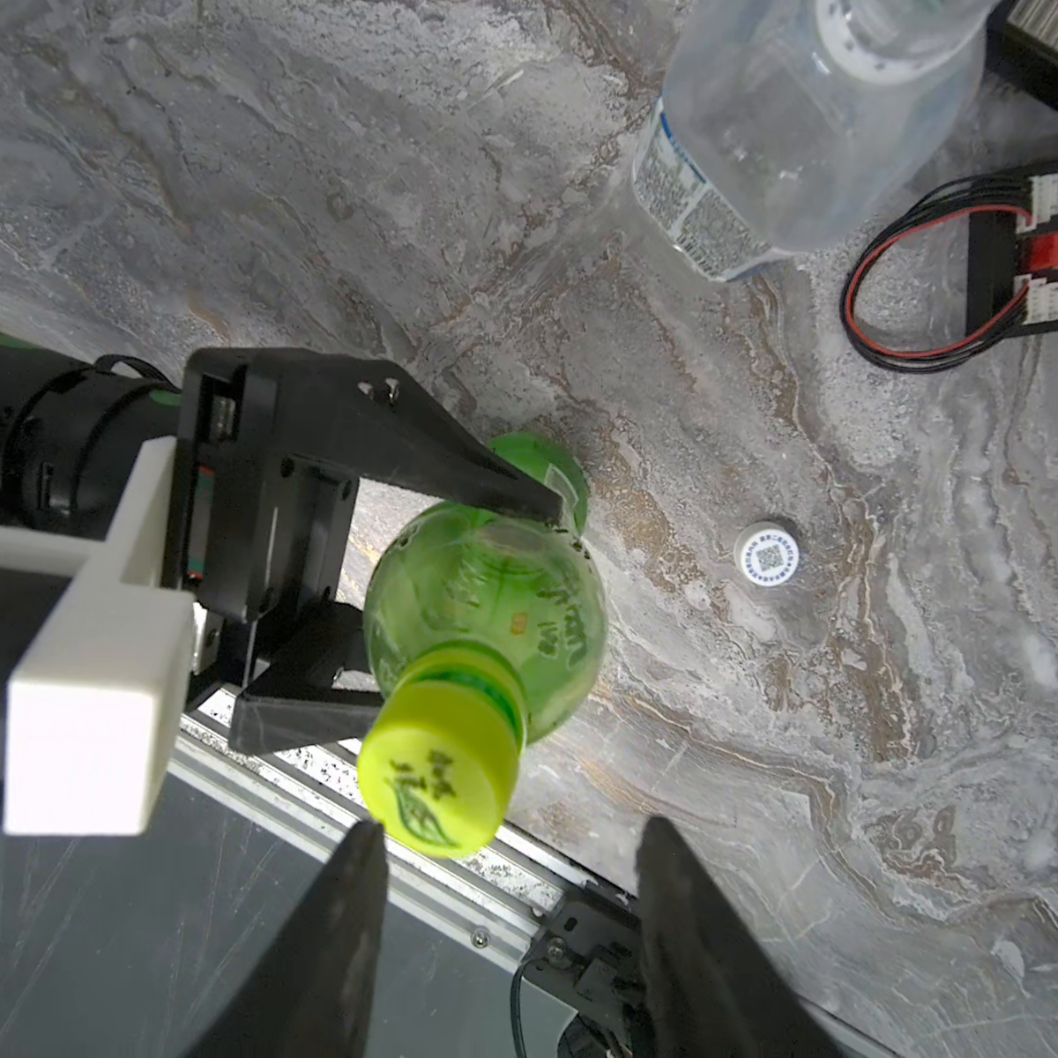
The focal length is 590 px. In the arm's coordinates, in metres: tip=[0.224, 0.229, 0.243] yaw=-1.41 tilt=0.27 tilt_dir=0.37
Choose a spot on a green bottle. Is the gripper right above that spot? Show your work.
Green bottle: pixel (520, 566)
Going straight down, the gripper lands at: (523, 785)
Offset right in the image: about -0.003 m
Offset up in the image: about 0.028 m
Image right, in the arm's axes = (cos(yaw), sin(yaw)) = (cos(-1.41), sin(-1.41)) = (0.160, -0.987)
Image up, in the arm's axes = (-sin(yaw), cos(yaw)) = (0.987, 0.160)
Move = offset right * image right + offset up * image up = -0.003 * (0.160, -0.987) + 0.028 * (0.987, 0.160) = (0.027, 0.007) m
Goal = tip + move = (0.224, 0.229) + (0.027, 0.007) = (0.251, 0.236) m
Length of the move = sqrt(0.027^2 + 0.007^2) = 0.028 m
Lined up (within 0.02 m)? 0.028 >= 0.02, so no
